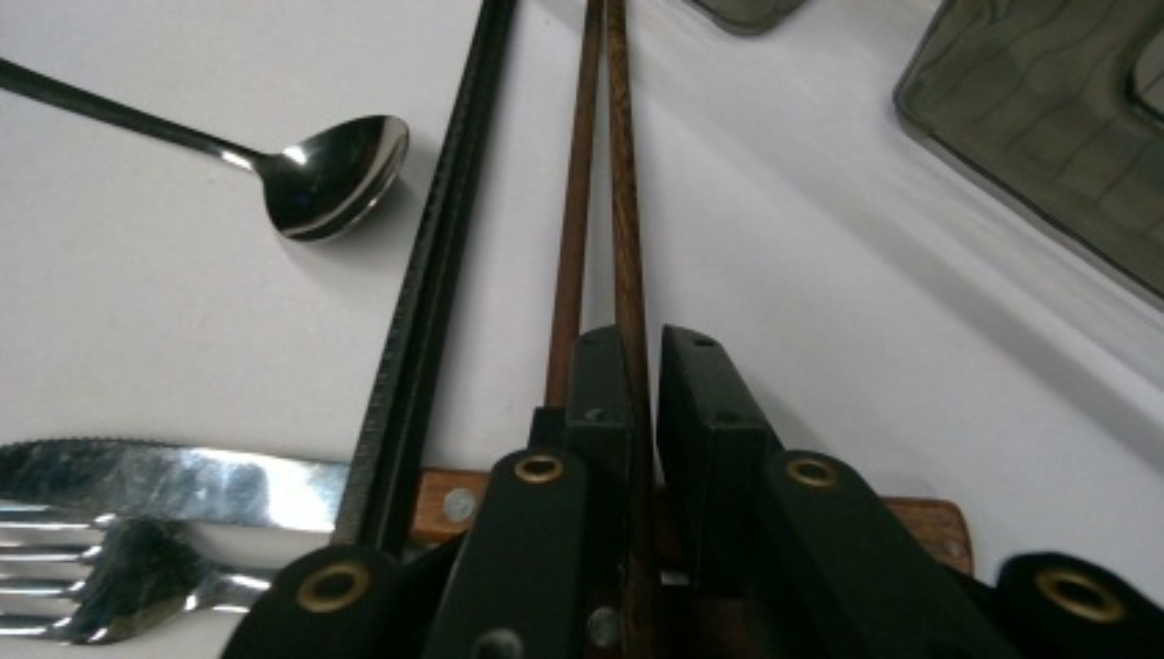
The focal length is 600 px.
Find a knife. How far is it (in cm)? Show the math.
Position in the image: (127, 476)
Edge pixels: (169, 517), (175, 446)
Size in pixels = √((175 − 169)² + (517 − 446)²) = 71 px
Physical size ≈ 1.4 cm
Distance = focal length × physical size ÷ size in pixels = 600 × 1.4 ÷ 71 = 11.8 cm
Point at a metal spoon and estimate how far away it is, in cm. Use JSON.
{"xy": [328, 177], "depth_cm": 13.7}
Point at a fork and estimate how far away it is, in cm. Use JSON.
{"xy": [146, 580], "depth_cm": 10.9}
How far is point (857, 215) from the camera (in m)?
0.136
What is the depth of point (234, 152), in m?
0.156
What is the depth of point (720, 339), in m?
0.127
